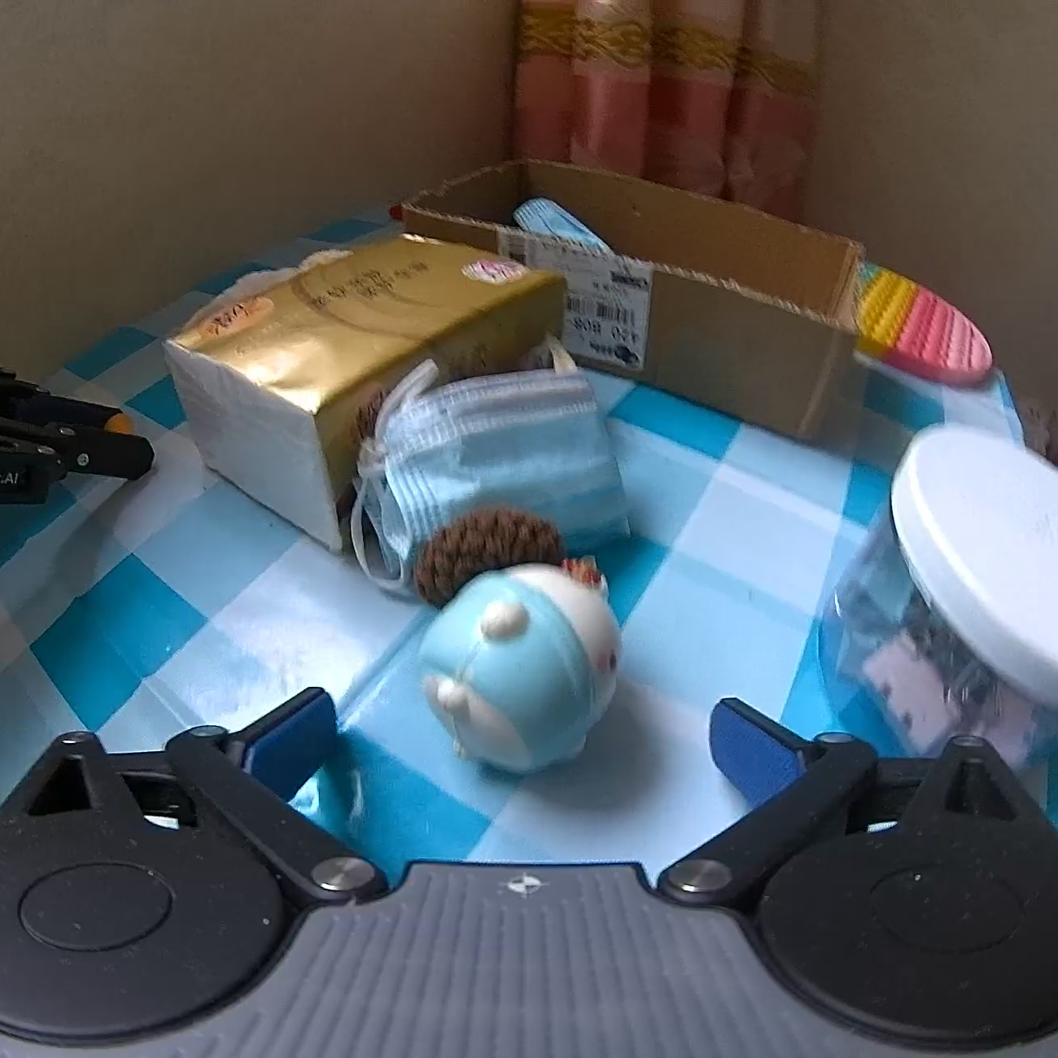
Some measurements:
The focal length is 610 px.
- The pale blue squishy toy — how wide is it in reality?
- 4.4 cm
- How far does the camera sit from the white lid?
- 11.6 cm
- When you look at this photo, can you tell me which of the two, the white-lidded jar or the cardboard box near (x=727, y=306), is positioned farther away from the camera that took it?
- The cardboard box
